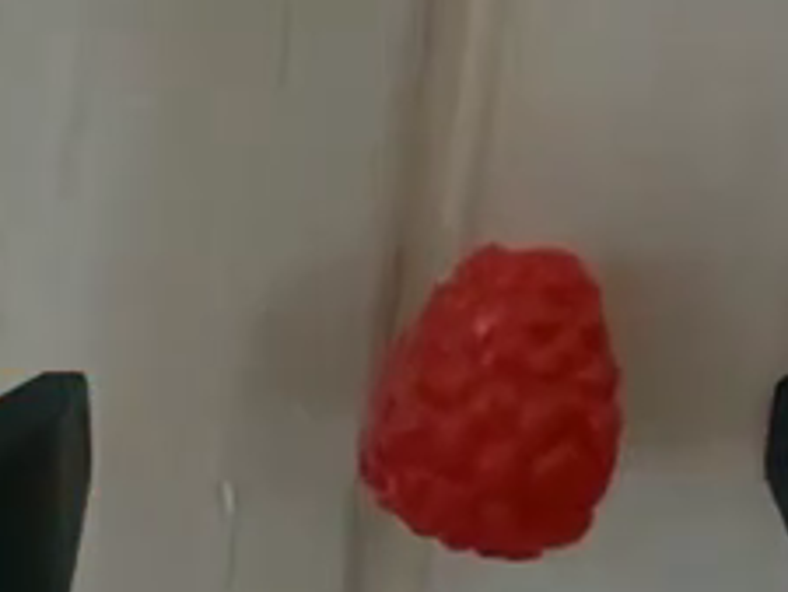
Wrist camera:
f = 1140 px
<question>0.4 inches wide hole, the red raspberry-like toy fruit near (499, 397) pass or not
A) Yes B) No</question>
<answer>B)</answer>
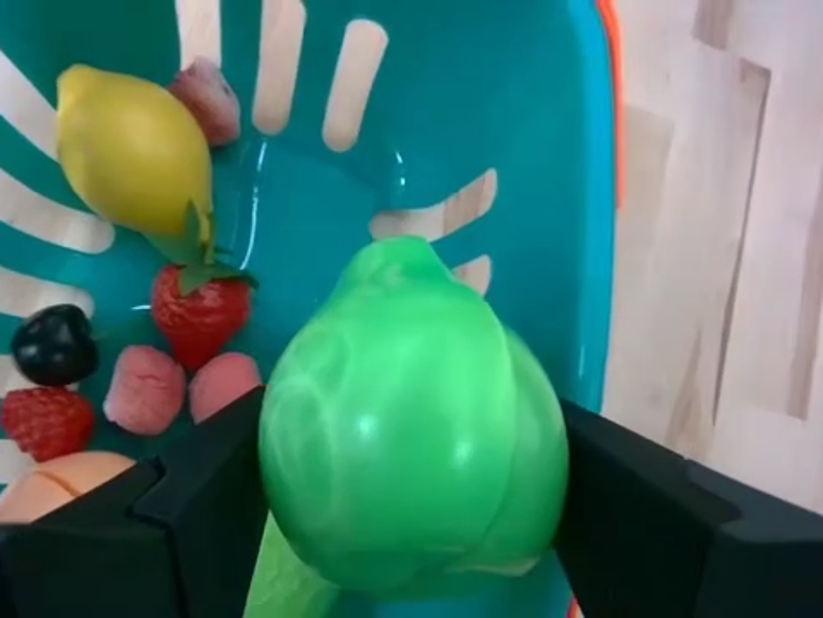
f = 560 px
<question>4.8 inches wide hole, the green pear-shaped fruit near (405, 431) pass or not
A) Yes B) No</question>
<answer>A)</answer>
